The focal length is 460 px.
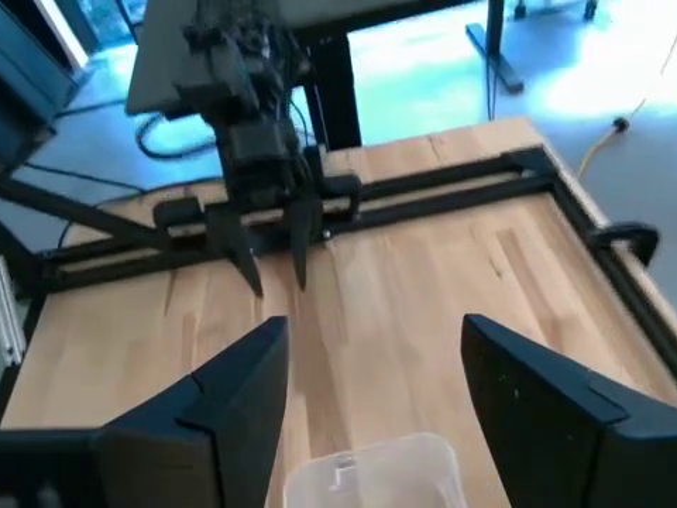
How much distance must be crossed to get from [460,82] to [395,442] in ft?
7.847

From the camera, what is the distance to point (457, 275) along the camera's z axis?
0.563m

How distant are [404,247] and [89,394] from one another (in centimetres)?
42.3

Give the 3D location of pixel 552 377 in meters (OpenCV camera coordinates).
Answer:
(0.034, 0.020, 0.072)

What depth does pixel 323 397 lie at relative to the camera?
1.590 ft

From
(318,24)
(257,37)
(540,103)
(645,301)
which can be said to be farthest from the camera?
(540,103)

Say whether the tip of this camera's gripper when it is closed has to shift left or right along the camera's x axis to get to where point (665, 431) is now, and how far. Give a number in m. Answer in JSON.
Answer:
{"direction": "right", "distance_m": 0.030}

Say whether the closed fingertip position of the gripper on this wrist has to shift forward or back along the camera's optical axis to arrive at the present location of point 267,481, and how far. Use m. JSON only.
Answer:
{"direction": "back", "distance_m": 0.024}

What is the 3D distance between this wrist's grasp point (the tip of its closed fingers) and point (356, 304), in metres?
0.451

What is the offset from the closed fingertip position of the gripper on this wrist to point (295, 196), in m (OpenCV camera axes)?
(-0.050, -0.071, 0.313)

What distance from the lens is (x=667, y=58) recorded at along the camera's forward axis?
7.715ft

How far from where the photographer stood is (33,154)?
2.574 m

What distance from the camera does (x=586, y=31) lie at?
2.647 metres

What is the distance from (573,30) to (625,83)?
0.635m

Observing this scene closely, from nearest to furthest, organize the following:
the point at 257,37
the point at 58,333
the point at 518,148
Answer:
the point at 257,37 < the point at 58,333 < the point at 518,148

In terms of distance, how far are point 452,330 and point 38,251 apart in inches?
22.98

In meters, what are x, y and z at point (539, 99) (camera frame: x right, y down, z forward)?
(1.009, -0.775, 2.285)

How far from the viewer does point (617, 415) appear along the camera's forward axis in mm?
60

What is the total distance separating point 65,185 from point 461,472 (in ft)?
8.232

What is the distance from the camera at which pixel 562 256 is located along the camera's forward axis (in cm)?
55.8

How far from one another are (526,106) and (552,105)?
11.7cm

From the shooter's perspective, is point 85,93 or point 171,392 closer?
point 171,392

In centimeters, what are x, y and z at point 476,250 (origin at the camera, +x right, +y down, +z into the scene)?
(17.6, -0.4, 58.5)

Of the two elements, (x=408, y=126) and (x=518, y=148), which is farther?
(x=408, y=126)

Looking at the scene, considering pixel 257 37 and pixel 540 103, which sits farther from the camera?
pixel 540 103

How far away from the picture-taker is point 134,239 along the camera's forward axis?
0.598m

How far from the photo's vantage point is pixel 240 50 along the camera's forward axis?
15.52 inches
